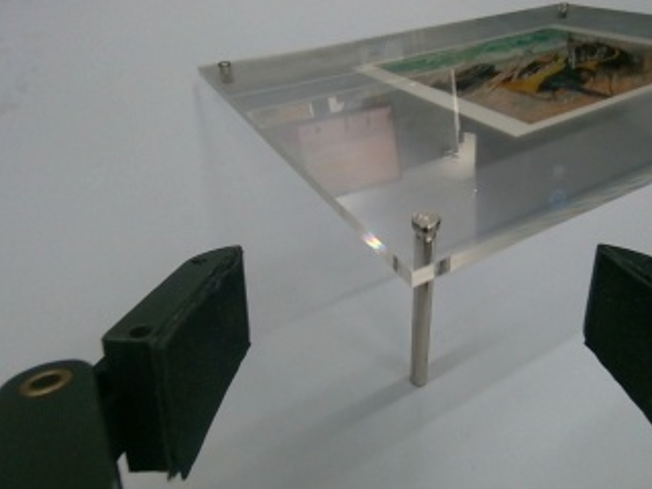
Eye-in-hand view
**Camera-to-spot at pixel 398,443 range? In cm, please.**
I'd say 14.5 cm.

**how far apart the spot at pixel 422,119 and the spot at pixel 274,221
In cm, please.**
It's about 8.3 cm.

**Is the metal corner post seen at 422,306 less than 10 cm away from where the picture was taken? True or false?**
False

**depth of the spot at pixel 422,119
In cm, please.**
Its depth is about 19.1 cm.

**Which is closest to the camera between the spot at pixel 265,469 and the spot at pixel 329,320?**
Going with the spot at pixel 265,469.

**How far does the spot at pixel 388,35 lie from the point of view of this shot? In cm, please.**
The depth is 34.0 cm.

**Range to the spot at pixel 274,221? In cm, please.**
Approximately 21.3 cm.

